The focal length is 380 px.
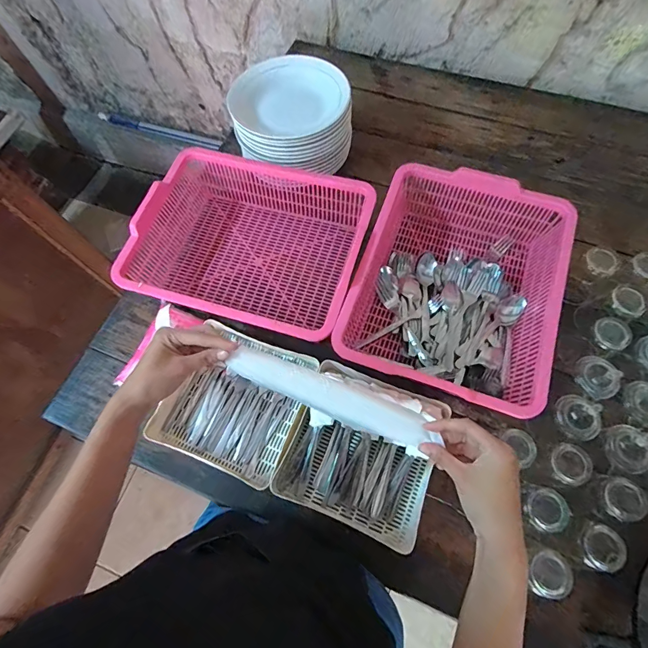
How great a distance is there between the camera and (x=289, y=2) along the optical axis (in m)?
0.987

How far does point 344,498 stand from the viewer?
0.574 meters

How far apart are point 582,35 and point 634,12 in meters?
0.084

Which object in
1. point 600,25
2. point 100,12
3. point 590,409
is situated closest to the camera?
point 590,409

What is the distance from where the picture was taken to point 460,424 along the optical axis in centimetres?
37.5

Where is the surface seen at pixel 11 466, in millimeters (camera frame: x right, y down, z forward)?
(-861, 392, 1050)

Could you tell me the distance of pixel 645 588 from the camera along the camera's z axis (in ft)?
1.465

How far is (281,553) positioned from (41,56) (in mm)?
1988

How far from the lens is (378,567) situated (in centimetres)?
56.9

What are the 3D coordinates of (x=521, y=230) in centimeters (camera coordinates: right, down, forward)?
(35.5, -16.8, 68.7)

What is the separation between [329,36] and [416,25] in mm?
237

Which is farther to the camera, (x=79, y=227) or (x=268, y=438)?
(x=79, y=227)

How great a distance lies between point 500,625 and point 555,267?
1.644 ft

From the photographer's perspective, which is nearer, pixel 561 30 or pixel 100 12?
pixel 561 30

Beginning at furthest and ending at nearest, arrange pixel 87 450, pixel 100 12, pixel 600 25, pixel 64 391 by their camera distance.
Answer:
pixel 100 12 → pixel 600 25 → pixel 64 391 → pixel 87 450

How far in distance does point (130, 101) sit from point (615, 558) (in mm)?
1966

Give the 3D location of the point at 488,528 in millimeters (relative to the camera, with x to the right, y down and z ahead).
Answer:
(144, 179, 334)

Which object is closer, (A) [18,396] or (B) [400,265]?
(B) [400,265]

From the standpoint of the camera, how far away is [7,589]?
0.313m

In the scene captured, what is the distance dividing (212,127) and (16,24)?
0.751 metres

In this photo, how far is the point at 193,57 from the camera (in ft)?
4.146

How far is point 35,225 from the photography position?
0.943m

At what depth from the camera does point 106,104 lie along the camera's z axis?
159.7 cm
